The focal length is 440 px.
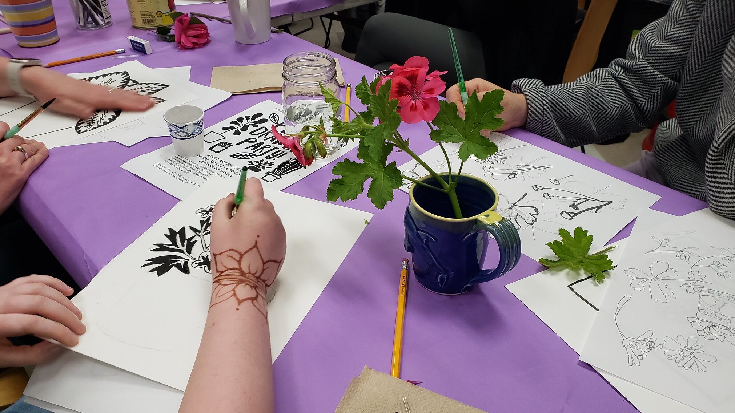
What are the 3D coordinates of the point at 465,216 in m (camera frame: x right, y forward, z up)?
(0.12, 0.54, -0.01)

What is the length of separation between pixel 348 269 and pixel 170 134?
46 cm

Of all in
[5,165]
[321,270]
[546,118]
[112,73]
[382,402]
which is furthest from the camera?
[112,73]

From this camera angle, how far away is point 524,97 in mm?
894

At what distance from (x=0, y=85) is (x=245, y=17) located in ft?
1.85

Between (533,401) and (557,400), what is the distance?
0.08 feet

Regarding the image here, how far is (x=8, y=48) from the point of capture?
3.72ft

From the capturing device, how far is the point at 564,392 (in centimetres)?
45

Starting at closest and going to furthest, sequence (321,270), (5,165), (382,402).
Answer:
(382,402) → (321,270) → (5,165)

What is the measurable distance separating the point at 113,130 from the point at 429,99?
65 centimetres

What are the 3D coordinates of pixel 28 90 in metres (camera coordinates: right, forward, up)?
(-0.71, 0.92, 0.24)

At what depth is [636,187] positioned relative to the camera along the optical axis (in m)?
0.74

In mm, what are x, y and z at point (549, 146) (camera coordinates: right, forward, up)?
(352, 846, 116)

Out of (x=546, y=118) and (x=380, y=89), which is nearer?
(x=380, y=89)

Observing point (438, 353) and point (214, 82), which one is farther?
point (214, 82)

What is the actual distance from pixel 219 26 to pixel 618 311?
130 centimetres

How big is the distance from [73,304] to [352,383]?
34 cm

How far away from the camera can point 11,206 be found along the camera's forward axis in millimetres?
760

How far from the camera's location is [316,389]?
44 cm

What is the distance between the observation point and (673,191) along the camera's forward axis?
2.40ft

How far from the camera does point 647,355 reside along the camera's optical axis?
48 cm

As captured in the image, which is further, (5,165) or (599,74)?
(599,74)

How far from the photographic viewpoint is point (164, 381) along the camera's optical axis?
1.47ft
